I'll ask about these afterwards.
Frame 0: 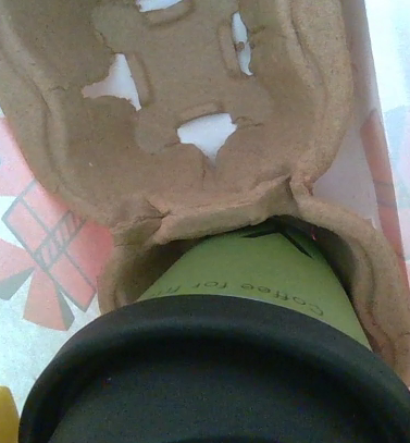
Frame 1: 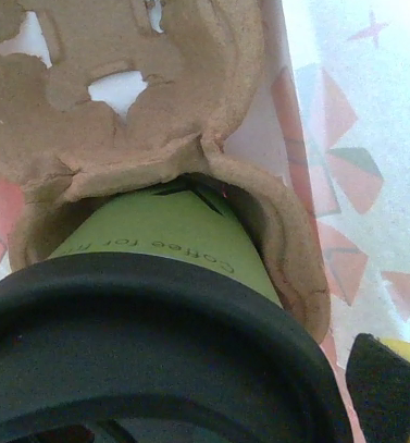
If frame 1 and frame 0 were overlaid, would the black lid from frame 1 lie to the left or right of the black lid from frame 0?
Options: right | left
left
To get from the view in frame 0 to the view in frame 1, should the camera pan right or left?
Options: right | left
right
